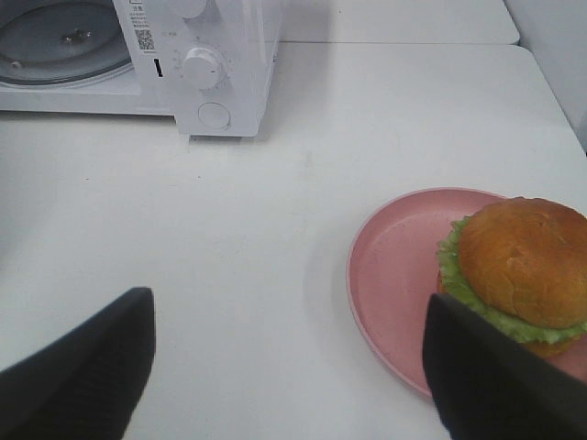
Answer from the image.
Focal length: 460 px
L/R offset to the pink plate at (x=394, y=266) from the tips?
[A] right: 9.2 centimetres
[B] left: 9.2 centimetres

A

With 44 centimetres more along my pointing direction, would I still be short of the pink plate at (x=394, y=266)?
[A] Yes
[B] No

B

How far must the end effector move forward until its tips are level with the burger at (x=522, y=266)?
[A] 18.4 centimetres
[B] 13.0 centimetres
[C] 26.0 centimetres
[D] 36.6 centimetres

B

Before grasping the burger at (x=522, y=266), does the gripper need to go left?
[A] No
[B] Yes

A

